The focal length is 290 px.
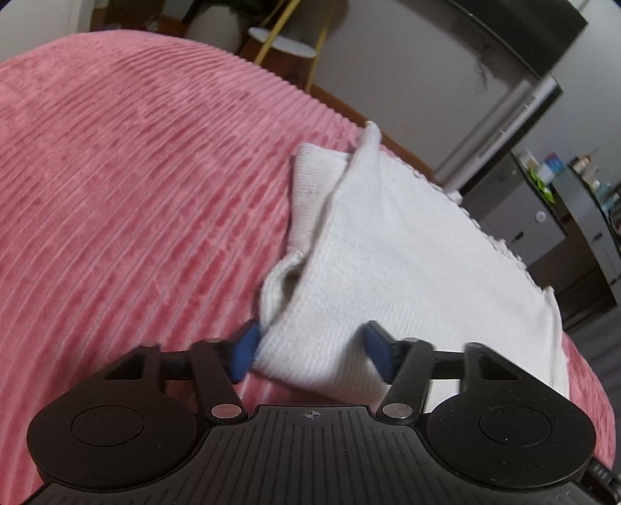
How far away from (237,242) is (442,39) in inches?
63.79

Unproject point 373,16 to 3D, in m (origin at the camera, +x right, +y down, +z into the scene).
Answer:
(0.339, -1.298, 1.150)

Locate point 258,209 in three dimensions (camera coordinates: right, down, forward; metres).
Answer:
(-0.041, -0.035, 0.218)

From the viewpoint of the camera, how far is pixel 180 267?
0.166m

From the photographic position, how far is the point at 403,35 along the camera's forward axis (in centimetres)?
116.8

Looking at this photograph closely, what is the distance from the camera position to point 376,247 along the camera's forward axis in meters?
0.189

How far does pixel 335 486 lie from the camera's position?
40 mm

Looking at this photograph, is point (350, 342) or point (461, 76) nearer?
point (350, 342)

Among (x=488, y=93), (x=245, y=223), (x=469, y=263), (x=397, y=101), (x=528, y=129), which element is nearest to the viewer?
(x=245, y=223)

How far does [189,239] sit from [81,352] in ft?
0.331

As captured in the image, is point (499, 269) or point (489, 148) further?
point (489, 148)

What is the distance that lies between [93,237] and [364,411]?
18.0 centimetres

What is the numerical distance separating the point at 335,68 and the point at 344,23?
0.293 m

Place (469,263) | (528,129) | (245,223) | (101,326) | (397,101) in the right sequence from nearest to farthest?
(101,326) < (245,223) < (469,263) < (528,129) < (397,101)

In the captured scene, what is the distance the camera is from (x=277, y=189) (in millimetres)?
237

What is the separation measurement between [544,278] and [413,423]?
220.1cm

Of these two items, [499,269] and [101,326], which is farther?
[499,269]

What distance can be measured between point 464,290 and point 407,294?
0.104 meters

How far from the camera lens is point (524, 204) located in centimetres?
102.5

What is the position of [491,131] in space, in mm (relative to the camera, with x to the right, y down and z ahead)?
(936, -648, 1194)

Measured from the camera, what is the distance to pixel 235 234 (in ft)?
0.644

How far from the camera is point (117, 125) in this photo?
191mm

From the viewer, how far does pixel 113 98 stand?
203 mm
